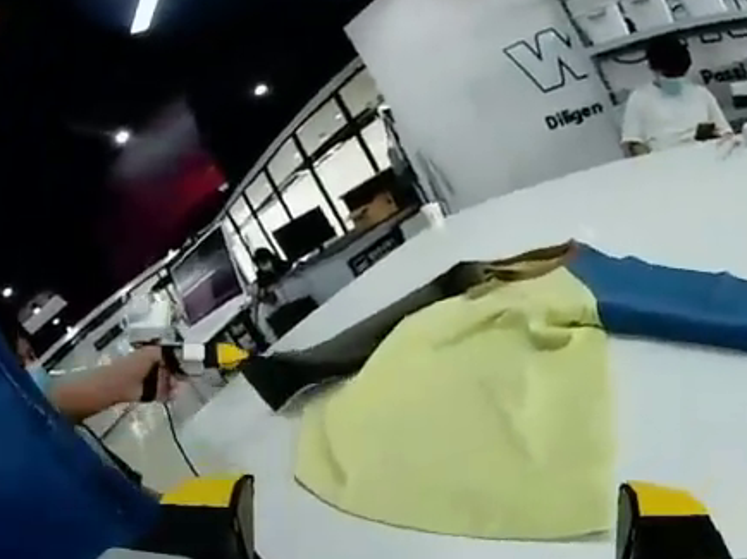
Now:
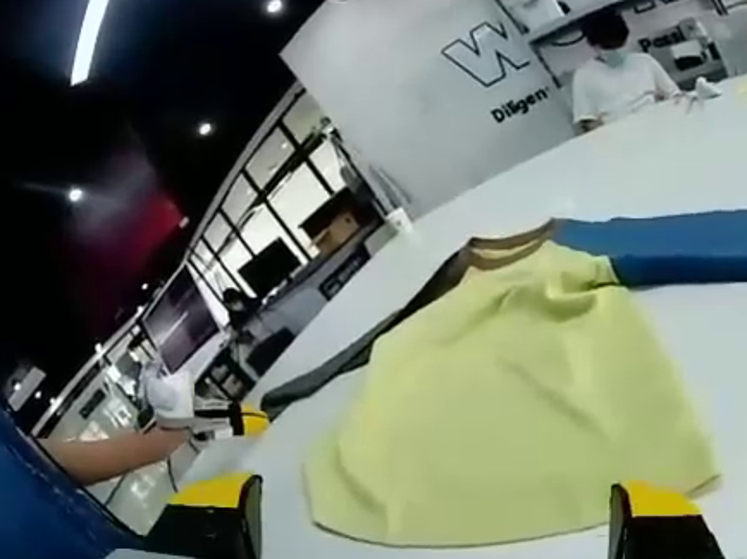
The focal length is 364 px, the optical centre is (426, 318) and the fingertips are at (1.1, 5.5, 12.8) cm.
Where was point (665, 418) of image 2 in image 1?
[584, 464]
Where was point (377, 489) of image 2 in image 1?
[345, 462]
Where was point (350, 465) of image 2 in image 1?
[330, 435]
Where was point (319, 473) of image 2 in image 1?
[305, 435]
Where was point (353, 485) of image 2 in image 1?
[329, 453]
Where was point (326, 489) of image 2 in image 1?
[308, 450]
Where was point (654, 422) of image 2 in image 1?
[574, 465]
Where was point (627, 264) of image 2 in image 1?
[612, 310]
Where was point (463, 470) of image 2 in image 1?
[417, 463]
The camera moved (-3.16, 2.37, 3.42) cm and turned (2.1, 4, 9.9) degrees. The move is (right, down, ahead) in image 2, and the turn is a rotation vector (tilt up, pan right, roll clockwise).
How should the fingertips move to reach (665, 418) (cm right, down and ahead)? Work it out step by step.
Same point in image 1: (584, 464)
Lens distortion: too large to triangulate
Depth ~ 16.6 cm
Right of the camera ~ 13.4 cm
Down from the camera ~ 5.6 cm
From the fingertips = (right, down, depth) - fingertips = (13.4, 5.6, 16.6) - (1.1, 5.5, 12.8) = (12.3, 0.1, 3.8) cm
Between the fingers? no
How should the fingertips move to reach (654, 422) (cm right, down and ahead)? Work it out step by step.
Same point in image 1: (574, 465)
Lens distortion: too large to triangulate
Depth ~ 16.9 cm
Right of the camera ~ 12.8 cm
Down from the camera ~ 5.8 cm
From the fingertips = (right, down, depth) - fingertips = (12.8, 5.8, 16.9) - (1.1, 5.5, 12.8) = (11.7, 0.3, 4.1) cm
Between the fingers? no
